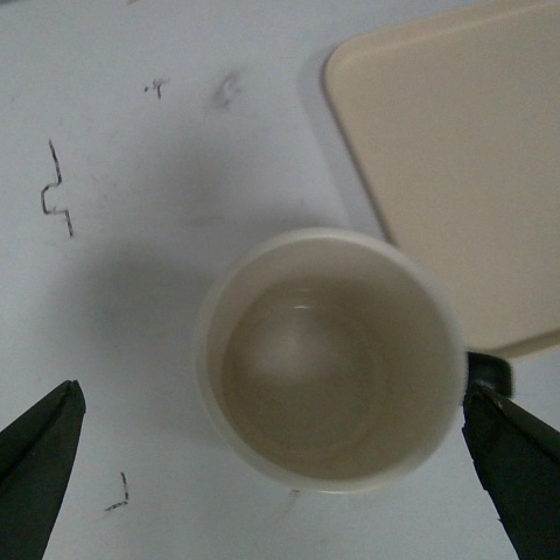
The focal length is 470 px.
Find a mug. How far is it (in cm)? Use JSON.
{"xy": [329, 350], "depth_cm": 24.7}
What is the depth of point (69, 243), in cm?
27.5
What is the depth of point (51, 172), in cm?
29.1
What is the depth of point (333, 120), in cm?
29.2
